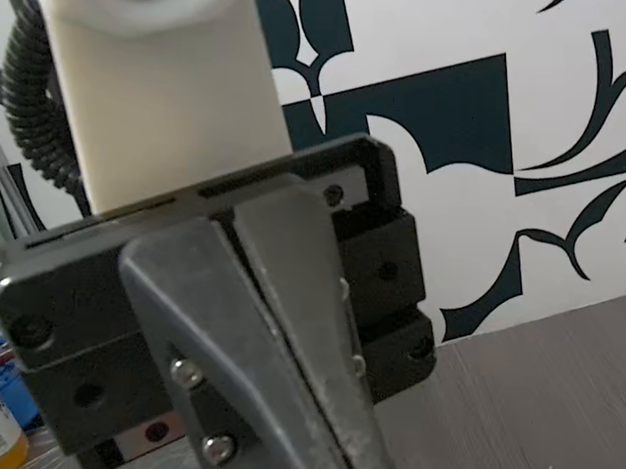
Operator: Is point 356,158 more than 13cm from where the picture was taken?
Robot: Yes.
Operator: Is point 465,189 more than 30cm from where the picture was taken?
Robot: Yes.
Operator: Is point 212,353 more than 20cm from where the picture was taken?
Robot: No.
Operator: Is point 621,59 more than 94cm from where the picture was taken?
Robot: No.
Operator: Is point 559,414 more than 100cm from where the picture was taken?
Robot: No.
Operator: Is point 103,7 more than 26cm from where the picture was taken?
Robot: No.
